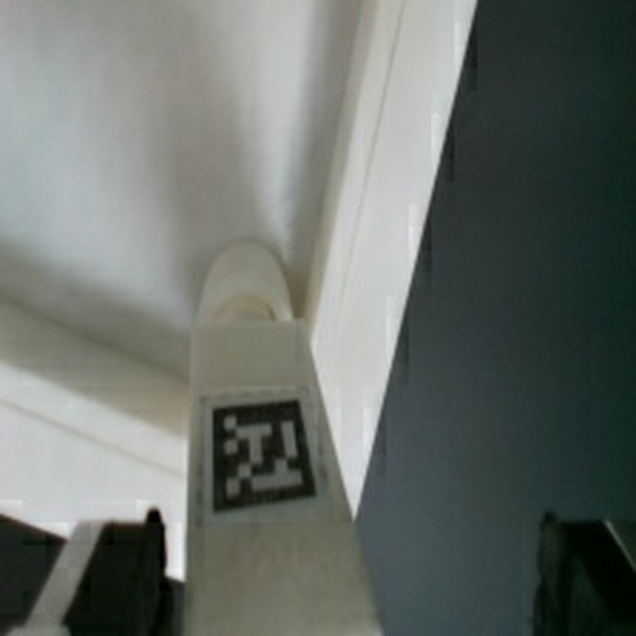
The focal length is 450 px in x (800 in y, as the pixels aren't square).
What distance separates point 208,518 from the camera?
0.081 m

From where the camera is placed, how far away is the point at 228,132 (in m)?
0.149

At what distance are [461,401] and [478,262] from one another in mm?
33

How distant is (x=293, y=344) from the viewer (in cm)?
11.6

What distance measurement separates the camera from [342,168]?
0.137m

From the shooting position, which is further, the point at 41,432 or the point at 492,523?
the point at 492,523

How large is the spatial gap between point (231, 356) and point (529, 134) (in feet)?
0.414

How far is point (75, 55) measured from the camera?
0.138m

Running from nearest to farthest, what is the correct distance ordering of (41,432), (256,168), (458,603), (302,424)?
(302,424)
(41,432)
(256,168)
(458,603)

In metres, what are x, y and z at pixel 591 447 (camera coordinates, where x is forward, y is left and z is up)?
(0.199, -0.119, -0.033)

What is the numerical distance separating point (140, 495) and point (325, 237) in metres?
0.072

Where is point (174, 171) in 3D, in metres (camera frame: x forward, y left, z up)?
(0.148, 0.049, 0.026)

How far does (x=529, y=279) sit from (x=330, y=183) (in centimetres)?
8.8

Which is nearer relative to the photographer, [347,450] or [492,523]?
[347,450]

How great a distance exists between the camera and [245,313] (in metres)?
0.132

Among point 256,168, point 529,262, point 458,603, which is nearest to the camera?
point 256,168

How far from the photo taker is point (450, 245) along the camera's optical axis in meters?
0.173

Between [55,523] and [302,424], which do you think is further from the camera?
[55,523]

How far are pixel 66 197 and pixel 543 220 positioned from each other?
0.173m

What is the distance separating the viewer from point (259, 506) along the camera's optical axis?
0.083 m

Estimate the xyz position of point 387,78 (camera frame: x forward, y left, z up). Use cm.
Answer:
(13.0, -1.9, 3.8)

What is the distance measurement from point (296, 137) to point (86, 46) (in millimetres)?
66

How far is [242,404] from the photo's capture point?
0.100 m
